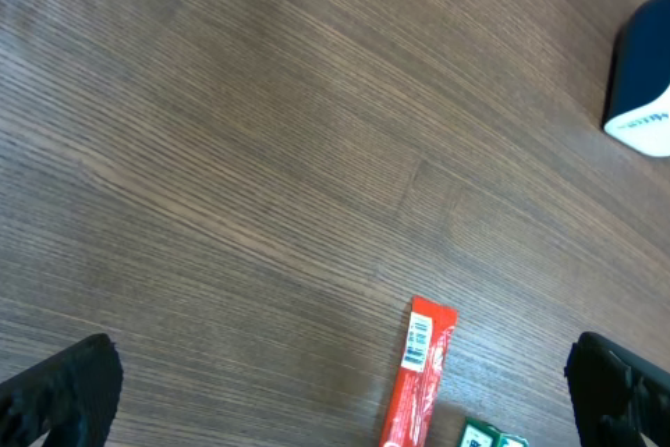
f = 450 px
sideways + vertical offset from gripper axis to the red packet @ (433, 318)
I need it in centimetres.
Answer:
5.5 cm to the right and 12.0 cm down.
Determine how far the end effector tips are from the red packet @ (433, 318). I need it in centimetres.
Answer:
~20.1 cm.
